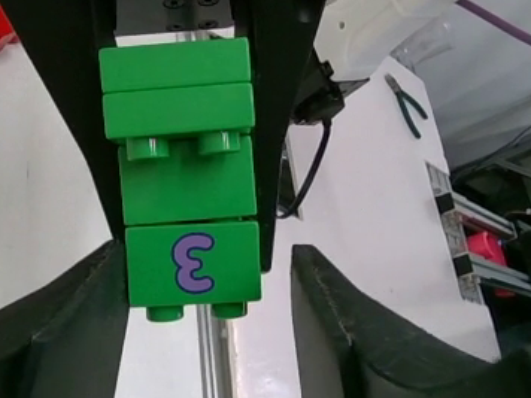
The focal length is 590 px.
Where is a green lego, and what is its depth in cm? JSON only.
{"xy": [187, 185], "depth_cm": 13.7}
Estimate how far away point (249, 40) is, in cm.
13.4
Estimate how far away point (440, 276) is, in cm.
85.7
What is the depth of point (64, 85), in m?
0.133
